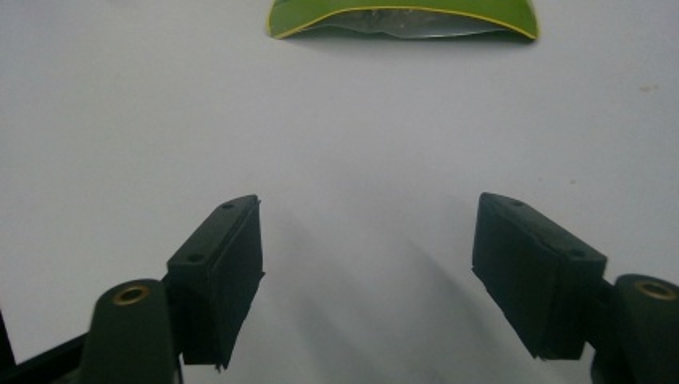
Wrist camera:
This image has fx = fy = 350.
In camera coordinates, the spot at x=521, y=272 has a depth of 7.5 cm.
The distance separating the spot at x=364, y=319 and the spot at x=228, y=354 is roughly 5.4 cm.
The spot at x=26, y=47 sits 21.8 cm from the camera.
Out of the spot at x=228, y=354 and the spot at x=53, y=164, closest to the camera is the spot at x=228, y=354.
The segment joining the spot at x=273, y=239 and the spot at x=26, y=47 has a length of 22.1 cm.
